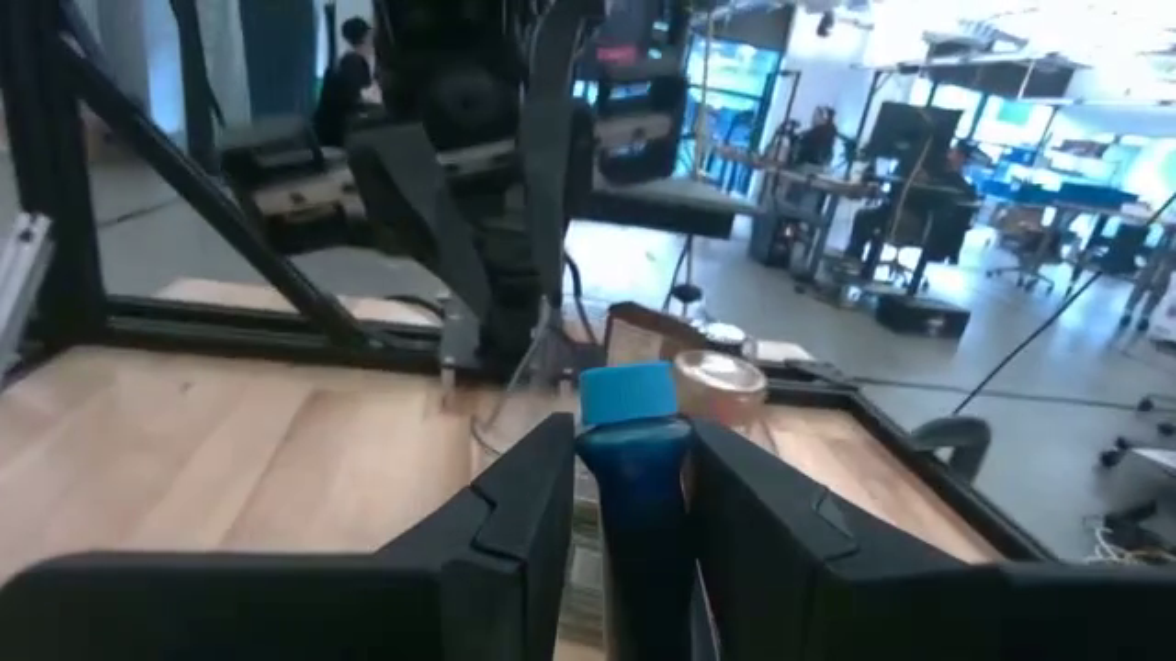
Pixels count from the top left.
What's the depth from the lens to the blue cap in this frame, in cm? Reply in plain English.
The range from the camera to the blue cap is 10 centimetres.
